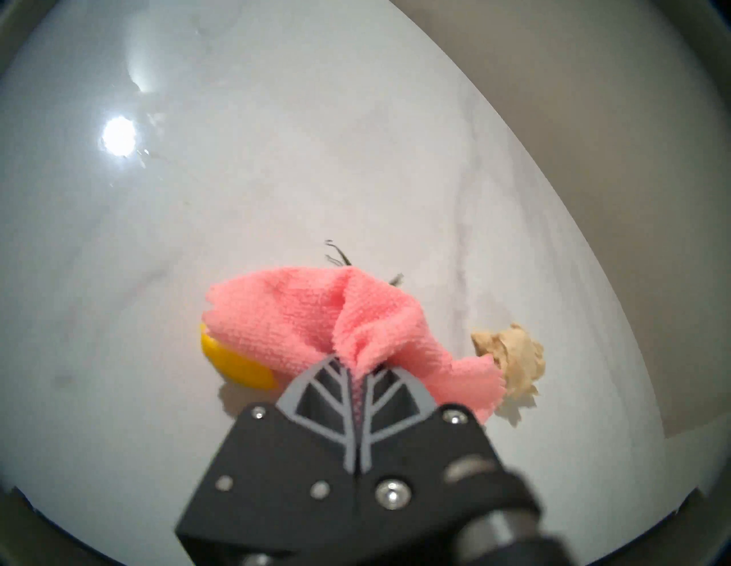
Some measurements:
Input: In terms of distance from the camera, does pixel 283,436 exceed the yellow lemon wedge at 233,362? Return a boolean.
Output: False
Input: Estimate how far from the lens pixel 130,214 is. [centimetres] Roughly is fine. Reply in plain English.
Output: About 11 centimetres.
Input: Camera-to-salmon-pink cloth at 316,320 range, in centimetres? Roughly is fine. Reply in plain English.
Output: The salmon-pink cloth at 316,320 sits about 11 centimetres away.
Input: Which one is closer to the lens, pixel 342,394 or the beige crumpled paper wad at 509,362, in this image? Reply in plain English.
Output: Pixel 342,394 is closer to the camera.
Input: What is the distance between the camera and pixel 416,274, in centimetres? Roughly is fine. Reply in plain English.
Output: About 19 centimetres from the camera.
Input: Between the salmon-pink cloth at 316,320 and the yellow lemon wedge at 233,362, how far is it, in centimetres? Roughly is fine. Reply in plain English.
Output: They're about 4 centimetres apart.
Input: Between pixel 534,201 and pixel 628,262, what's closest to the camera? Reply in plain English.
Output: Pixel 534,201 is nearer the lens.
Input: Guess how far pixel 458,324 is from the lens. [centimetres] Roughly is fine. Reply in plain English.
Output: 19 centimetres from the camera.
